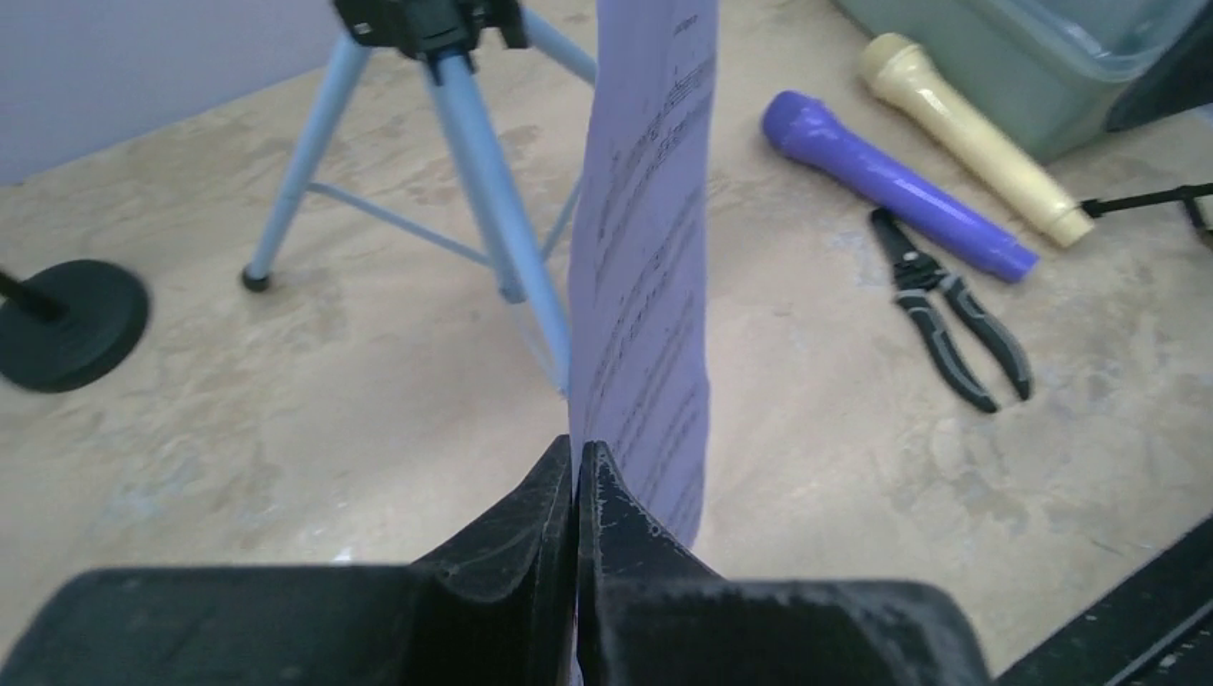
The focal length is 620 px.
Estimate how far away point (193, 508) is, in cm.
40.6
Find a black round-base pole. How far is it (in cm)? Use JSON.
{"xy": [77, 307], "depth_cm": 45.6}
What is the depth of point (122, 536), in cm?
39.8
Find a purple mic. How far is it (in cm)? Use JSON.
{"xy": [806, 135], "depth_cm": 49.0}
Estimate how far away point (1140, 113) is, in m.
0.272
